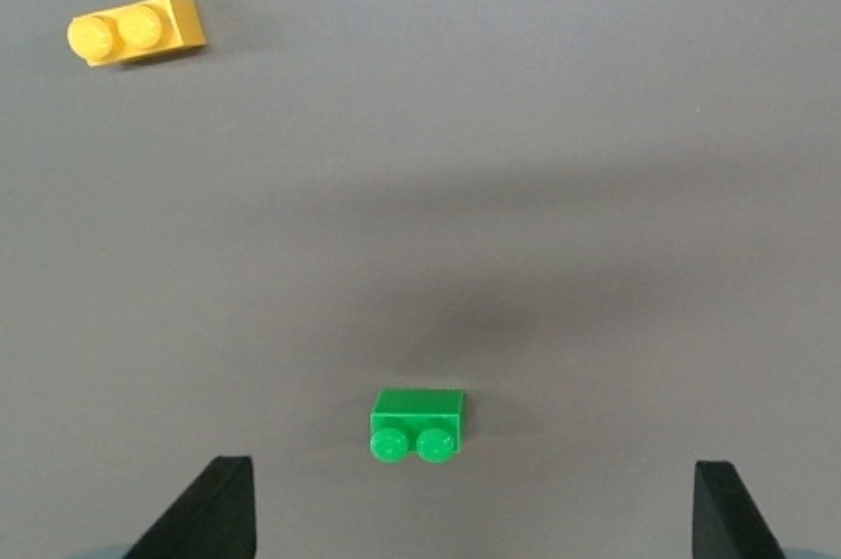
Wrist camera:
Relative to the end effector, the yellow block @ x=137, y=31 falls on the left.
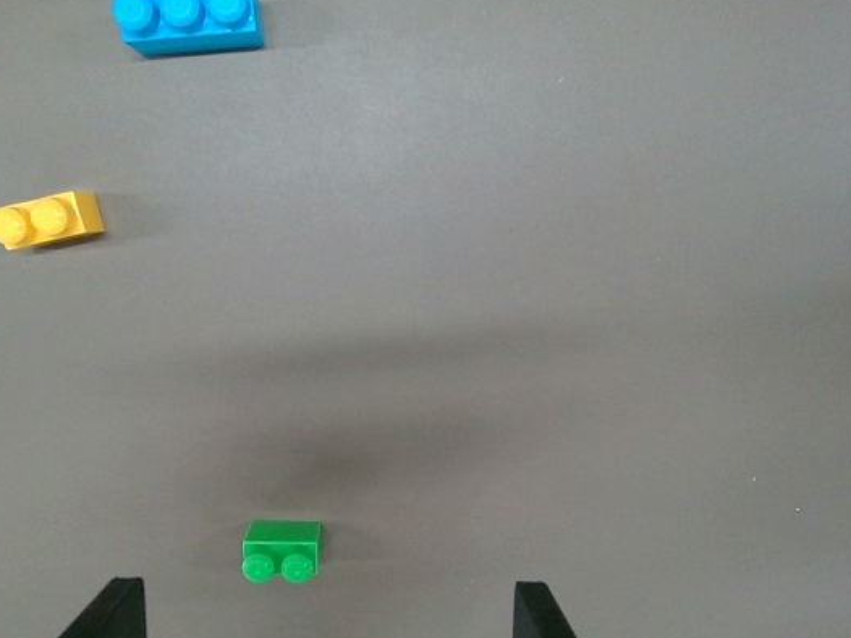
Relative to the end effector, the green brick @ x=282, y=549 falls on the left.
